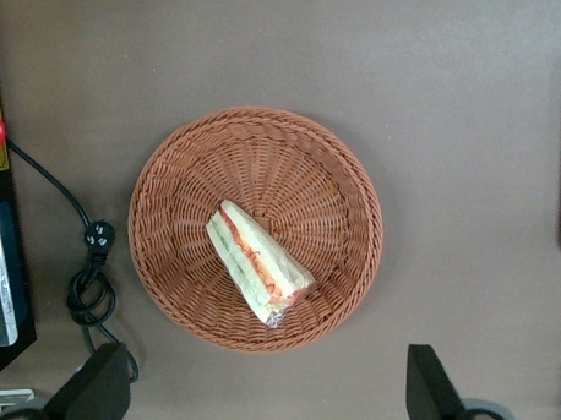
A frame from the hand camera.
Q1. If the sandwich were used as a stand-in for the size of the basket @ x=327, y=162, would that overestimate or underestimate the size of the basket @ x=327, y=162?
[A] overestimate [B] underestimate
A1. [B]

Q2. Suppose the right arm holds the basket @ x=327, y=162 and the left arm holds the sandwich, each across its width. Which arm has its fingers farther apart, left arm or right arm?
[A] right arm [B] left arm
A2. [A]

